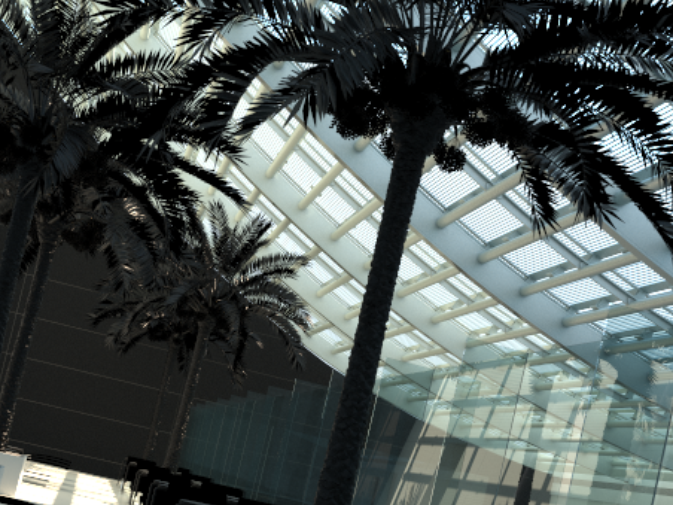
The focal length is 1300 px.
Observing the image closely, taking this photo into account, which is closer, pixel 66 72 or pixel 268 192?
pixel 66 72

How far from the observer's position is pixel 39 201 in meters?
20.9

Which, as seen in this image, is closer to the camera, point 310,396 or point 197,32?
point 197,32

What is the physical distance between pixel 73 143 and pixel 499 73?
19.4ft

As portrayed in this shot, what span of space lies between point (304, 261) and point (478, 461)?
63.3 ft

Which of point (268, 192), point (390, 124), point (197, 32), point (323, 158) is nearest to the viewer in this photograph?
point (390, 124)

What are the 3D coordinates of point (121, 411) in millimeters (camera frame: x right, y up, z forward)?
(-6550, -4880, 39764)

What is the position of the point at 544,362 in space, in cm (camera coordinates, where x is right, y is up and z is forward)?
(156, -82, 966)

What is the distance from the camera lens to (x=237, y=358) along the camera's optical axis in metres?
30.7

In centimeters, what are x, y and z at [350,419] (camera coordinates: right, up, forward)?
(11, -132, 1026)

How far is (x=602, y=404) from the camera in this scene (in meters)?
7.17

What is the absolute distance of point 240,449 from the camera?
2368cm

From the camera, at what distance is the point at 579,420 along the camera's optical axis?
8.61m

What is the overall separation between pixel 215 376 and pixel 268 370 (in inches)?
66.1

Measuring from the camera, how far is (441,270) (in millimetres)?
25960

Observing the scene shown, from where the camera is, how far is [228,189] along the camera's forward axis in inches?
639

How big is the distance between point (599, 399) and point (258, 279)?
21627 millimetres

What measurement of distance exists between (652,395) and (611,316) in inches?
20.1

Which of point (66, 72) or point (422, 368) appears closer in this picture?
point (422, 368)

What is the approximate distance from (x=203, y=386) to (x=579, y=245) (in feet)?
72.5

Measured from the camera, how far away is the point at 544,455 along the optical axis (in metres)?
9.10

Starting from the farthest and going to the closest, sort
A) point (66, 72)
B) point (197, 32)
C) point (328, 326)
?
point (328, 326) → point (66, 72) → point (197, 32)

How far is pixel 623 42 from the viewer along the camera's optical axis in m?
10.7
